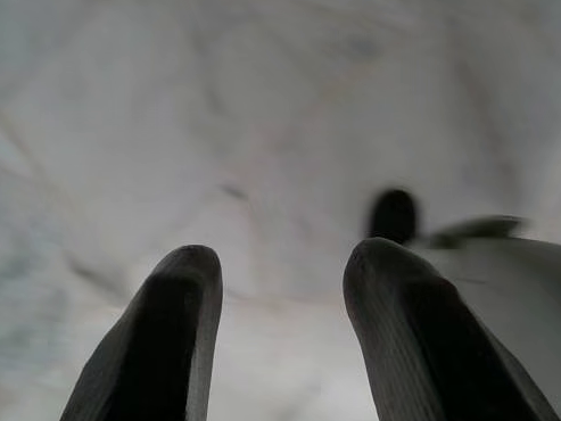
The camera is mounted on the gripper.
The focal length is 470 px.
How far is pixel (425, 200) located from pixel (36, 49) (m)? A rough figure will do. Somewhere around 0.68 metres.
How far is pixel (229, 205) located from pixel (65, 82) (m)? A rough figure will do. Somewhere around 0.37 metres.
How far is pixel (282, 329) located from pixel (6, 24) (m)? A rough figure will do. Somewhere around 0.69 metres.
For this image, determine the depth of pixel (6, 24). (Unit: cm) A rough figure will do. About 78 centimetres from the camera.
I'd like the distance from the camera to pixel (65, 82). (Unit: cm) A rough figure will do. Somewhere near 76 centimetres.
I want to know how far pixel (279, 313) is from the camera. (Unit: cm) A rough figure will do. It's roughly 65 centimetres from the lens.
